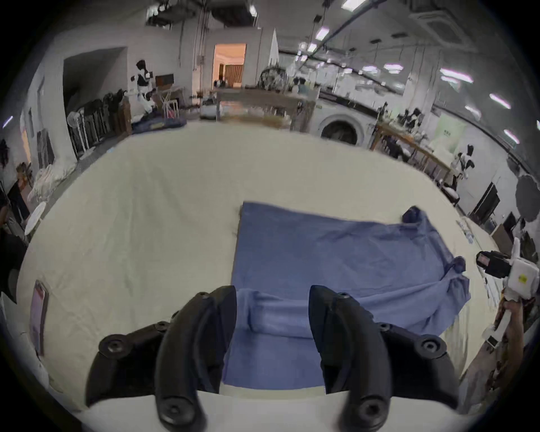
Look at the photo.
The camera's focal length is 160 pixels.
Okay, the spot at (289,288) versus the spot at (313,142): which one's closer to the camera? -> spot at (289,288)
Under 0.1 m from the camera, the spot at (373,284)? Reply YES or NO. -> NO
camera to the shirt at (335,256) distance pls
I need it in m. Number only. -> 0.268
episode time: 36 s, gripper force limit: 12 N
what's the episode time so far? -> The episode time is 36 s.
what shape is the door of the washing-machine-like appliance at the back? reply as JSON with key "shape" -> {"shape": "round"}
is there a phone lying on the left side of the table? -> yes, there is
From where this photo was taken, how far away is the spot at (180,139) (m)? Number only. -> 0.519
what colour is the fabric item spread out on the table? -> blue-purple
